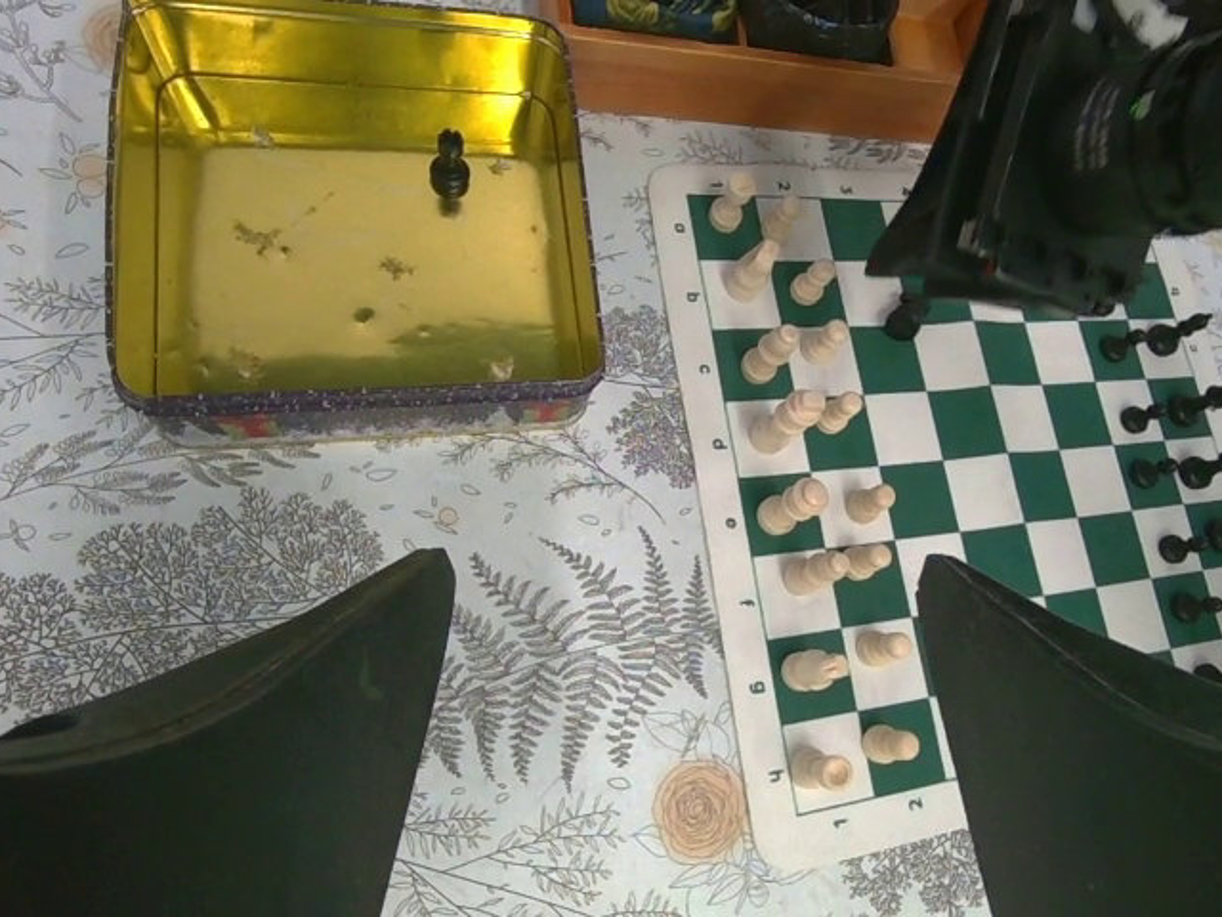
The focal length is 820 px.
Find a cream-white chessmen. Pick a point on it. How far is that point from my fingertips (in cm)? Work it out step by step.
Where the fingertips would meet: pixel (689, 571), depth ≈ 14.9 cm
Cream-white chessmen: pixel (728, 205), depth ≈ 40.6 cm
Ahead = object depth - fingertip depth = 40.6 - 14.9 = 25.7 cm
Right of the fingertips ≈ 1.6 cm
Down from the fingertips ≈ -14.8 cm
Distance = sqrt(ahead^2 + right^2 + down^2) = sqrt(25.7^2 + 1.6^2 + (-14.8)^2) = 29.7 cm
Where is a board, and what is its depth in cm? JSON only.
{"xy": [997, 444], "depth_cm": 42.6}
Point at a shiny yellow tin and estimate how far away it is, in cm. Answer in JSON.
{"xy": [340, 304], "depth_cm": 34.6}
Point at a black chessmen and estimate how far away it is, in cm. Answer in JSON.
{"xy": [1165, 335], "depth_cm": 47.2}
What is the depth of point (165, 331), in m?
0.322
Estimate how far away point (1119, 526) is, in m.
0.435
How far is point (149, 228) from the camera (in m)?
0.320
